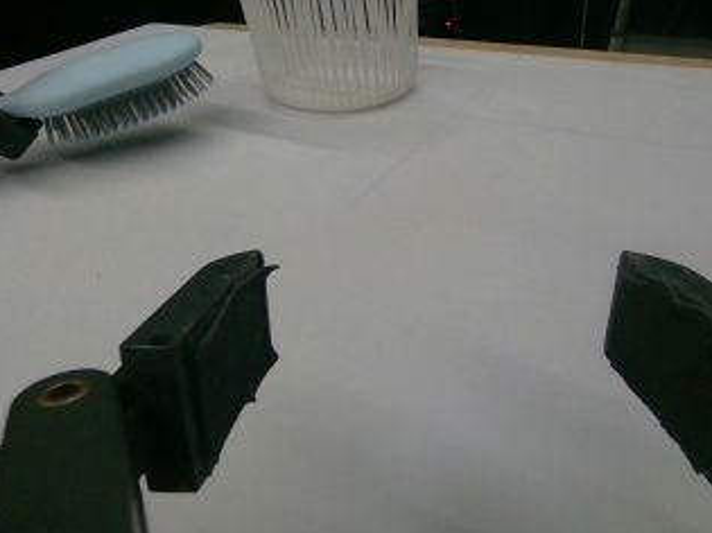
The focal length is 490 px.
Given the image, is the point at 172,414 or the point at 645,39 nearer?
the point at 172,414

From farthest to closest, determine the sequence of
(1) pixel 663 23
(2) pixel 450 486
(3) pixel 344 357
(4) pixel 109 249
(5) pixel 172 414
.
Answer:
(1) pixel 663 23
(4) pixel 109 249
(3) pixel 344 357
(2) pixel 450 486
(5) pixel 172 414

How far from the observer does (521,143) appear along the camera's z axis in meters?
0.297

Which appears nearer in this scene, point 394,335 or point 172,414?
point 172,414

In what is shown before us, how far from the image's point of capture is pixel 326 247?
235mm

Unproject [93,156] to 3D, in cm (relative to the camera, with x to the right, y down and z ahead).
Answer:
(-17.6, -7.4, 34.7)

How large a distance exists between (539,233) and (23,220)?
0.278 meters

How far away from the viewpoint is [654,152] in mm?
270

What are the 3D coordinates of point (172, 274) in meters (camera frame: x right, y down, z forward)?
(-0.083, 0.004, 0.233)

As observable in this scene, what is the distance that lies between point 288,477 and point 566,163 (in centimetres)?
22.3

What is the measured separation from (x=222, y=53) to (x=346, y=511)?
49.9cm

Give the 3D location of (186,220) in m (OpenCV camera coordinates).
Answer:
(-0.089, -0.024, 0.268)

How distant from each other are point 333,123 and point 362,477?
0.265 m

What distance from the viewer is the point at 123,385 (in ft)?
0.228

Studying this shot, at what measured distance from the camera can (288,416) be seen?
0.537 feet

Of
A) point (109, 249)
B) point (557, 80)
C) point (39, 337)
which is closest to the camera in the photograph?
point (39, 337)

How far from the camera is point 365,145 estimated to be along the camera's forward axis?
318mm

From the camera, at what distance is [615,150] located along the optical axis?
0.277m

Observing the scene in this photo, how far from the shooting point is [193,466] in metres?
0.072

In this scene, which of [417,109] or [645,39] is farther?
[645,39]

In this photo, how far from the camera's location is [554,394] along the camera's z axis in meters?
0.156

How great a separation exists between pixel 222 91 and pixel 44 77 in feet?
0.440

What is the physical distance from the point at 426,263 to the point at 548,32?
61.63 inches
